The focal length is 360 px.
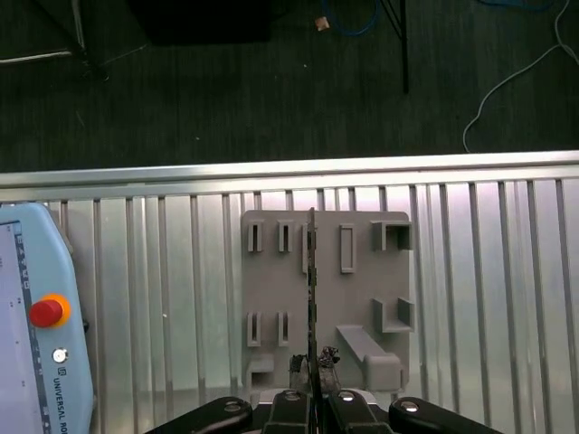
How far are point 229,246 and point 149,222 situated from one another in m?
0.102

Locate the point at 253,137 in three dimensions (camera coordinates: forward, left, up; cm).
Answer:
(126.7, 12.2, 29.7)

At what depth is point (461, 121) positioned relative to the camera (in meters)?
1.318

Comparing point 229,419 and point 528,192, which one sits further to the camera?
point 528,192

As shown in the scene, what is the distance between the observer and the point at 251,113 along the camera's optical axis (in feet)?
4.179

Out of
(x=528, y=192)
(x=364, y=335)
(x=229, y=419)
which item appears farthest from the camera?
(x=528, y=192)

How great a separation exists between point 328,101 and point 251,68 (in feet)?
1.000

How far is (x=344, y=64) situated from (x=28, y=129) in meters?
1.144

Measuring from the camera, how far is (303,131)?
4.189ft

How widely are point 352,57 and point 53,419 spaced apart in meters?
1.324

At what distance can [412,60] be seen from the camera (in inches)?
51.92

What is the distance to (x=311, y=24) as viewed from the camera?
51.37 inches

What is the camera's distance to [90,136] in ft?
4.095

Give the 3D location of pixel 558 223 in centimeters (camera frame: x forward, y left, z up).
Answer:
(46.8, -35.7, -0.3)

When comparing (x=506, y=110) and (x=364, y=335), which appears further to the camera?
(x=506, y=110)

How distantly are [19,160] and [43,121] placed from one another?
15.9 cm

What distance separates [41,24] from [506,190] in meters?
1.548

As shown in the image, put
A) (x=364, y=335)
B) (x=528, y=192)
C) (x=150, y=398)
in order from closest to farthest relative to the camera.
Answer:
(x=364, y=335) < (x=150, y=398) < (x=528, y=192)

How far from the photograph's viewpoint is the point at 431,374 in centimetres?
45.0

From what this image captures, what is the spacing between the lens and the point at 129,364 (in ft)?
1.423

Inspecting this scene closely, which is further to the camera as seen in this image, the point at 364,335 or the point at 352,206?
the point at 352,206

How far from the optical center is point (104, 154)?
124.4cm

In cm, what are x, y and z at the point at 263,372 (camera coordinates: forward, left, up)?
(41.9, 2.9, -17.7)
